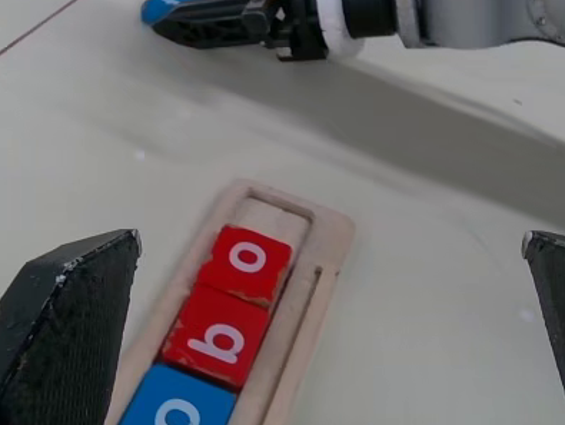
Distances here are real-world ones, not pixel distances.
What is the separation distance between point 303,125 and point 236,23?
0.206ft

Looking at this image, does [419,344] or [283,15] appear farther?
[283,15]

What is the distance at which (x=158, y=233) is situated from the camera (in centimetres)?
22.8

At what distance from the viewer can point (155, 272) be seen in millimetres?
219

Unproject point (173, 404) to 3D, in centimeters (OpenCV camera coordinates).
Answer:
(-3.6, 6.4, 18.7)

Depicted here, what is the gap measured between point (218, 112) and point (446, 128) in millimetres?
123

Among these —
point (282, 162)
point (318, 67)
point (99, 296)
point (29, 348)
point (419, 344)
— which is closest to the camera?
point (29, 348)

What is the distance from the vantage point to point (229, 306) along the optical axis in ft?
0.695

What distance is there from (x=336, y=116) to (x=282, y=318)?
120 millimetres

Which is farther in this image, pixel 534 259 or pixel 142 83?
pixel 142 83

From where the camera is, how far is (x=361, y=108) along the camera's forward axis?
298mm

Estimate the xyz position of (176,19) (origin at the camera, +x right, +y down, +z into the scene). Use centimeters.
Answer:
(-5.6, -10.2, 29.6)

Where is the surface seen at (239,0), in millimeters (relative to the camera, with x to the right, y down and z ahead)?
(-22, -108, 285)

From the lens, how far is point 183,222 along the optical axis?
0.234 m

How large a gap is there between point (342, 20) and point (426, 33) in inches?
1.62

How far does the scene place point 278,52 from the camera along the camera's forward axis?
0.998 ft

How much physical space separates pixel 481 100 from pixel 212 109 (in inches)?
6.15

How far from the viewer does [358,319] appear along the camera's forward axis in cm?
22.3

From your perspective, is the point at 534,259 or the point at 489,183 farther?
the point at 489,183

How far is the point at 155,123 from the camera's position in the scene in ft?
0.868

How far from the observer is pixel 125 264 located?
0.318 feet

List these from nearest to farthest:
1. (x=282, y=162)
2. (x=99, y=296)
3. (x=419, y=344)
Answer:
(x=99, y=296) → (x=419, y=344) → (x=282, y=162)

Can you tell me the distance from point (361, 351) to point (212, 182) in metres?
0.096
